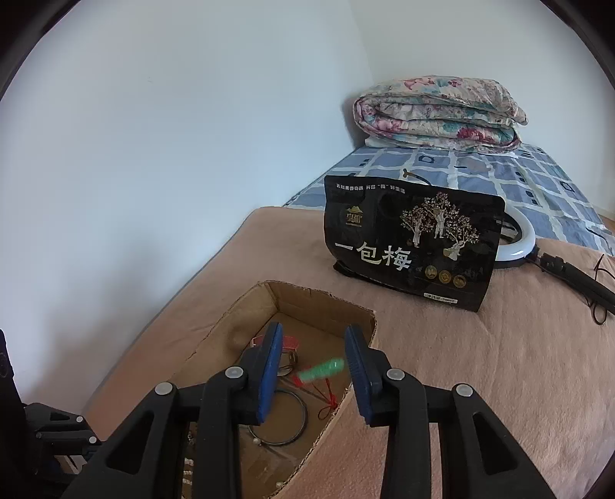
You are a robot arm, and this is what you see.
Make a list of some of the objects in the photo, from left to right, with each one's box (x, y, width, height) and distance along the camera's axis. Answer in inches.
- cardboard box: [171, 281, 204, 218]; 11.5 in
- red string: [312, 378, 26, 42]; 8.6 in
- black snack bag: [324, 175, 181, 136]; 9.7 in
- floral folded quilt: [353, 76, 174, 78]; 22.8 in

